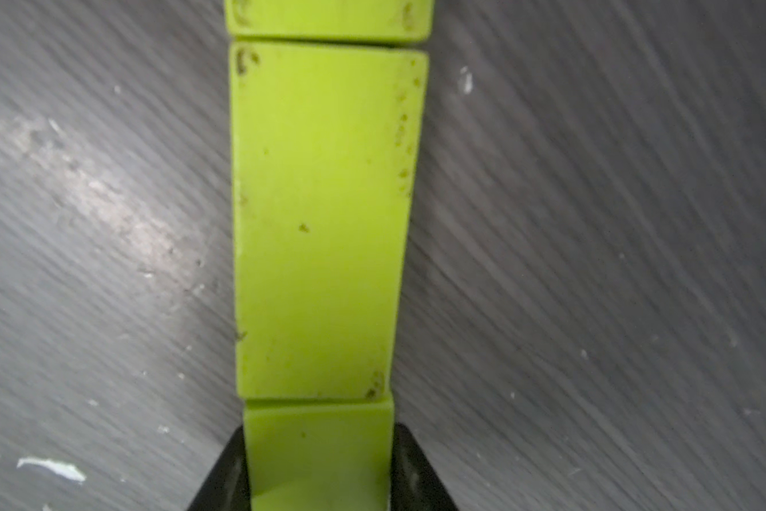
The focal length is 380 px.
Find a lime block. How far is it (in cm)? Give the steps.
Location: (316, 476)
Endpoints: (248, 463), (390, 453)
Apparent size = sqrt((390 - 248)**2 + (463 - 453)**2) = 142 px
Real size ~ 2.9 cm
Depth = focal length * real size / apparent size = 380 * 2.9 / 142 = 7.8 cm
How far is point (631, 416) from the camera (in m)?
0.095
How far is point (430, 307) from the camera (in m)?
0.084
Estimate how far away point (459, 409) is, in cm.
9.2
